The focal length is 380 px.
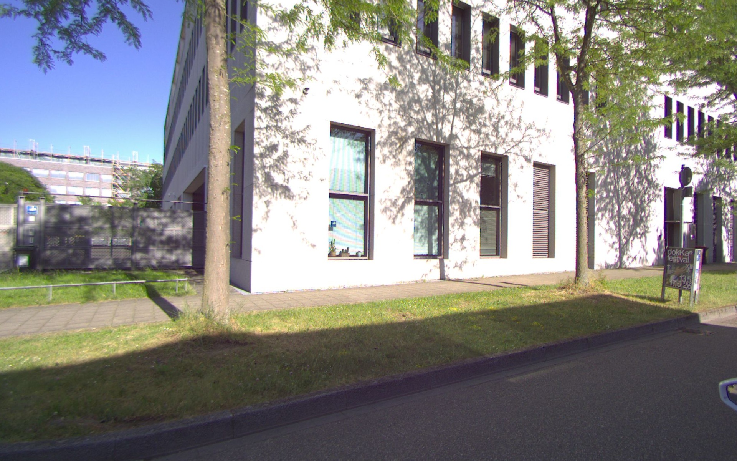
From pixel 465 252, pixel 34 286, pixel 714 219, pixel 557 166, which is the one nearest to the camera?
pixel 34 286

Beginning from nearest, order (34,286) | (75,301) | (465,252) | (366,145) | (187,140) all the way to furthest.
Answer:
1. (75,301)
2. (34,286)
3. (366,145)
4. (465,252)
5. (187,140)

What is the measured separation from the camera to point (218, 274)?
15.8ft

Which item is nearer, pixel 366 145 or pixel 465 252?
pixel 366 145

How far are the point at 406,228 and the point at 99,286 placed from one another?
812 centimetres

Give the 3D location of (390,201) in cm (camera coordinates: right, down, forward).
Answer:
(60, -93, 1175)

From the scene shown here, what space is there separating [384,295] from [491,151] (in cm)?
862

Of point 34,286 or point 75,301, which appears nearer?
point 75,301

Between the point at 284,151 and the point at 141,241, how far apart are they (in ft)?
24.0

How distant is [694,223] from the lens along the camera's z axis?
24.2 metres

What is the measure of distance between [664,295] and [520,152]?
7.72m

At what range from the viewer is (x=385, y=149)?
1163cm

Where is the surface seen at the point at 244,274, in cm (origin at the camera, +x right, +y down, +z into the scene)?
(-336, 105, 998)

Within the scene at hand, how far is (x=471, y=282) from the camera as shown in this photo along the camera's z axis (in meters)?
10.8

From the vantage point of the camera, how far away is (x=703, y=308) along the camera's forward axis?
7869mm

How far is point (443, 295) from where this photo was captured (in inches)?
327

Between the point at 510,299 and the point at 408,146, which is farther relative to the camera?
the point at 408,146

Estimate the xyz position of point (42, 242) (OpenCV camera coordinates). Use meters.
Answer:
(-10.58, 0.30, 12.17)

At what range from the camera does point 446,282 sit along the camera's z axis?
417 inches

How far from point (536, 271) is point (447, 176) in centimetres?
506

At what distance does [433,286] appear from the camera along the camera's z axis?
988 cm

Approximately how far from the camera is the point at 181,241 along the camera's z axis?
14.2 m

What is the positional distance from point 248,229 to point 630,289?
9.95 metres
